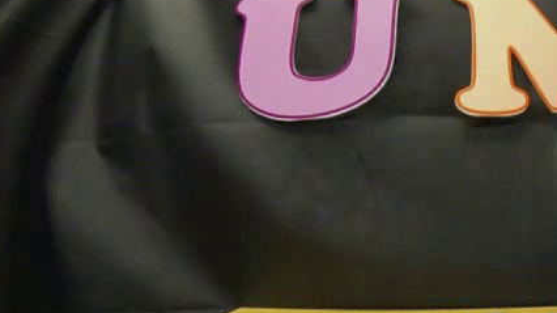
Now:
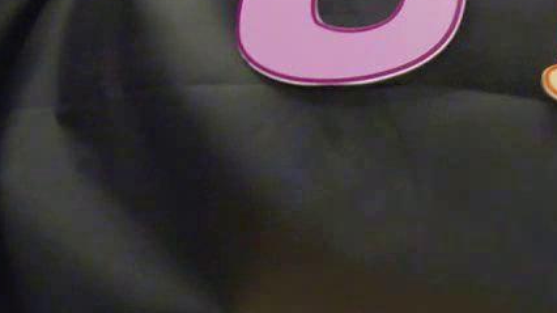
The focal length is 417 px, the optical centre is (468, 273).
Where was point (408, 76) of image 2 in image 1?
[359, 109]
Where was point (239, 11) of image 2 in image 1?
[239, 66]
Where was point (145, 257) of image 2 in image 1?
[173, 257]
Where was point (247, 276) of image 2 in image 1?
[252, 272]
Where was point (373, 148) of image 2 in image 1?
[339, 164]
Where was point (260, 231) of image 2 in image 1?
[261, 231]
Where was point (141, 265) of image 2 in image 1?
[169, 263]
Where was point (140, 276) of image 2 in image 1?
[168, 272]
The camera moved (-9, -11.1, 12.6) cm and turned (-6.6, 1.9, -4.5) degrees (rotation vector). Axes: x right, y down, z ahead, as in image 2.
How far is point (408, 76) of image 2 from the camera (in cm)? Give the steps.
Same point in image 1: (359, 109)
Lens distortion: too large to triangulate
Depth ≈ 39.8 cm
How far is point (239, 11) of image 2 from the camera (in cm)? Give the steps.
Same point in image 1: (239, 66)
Lens distortion: too large to triangulate
Depth ≈ 34.1 cm
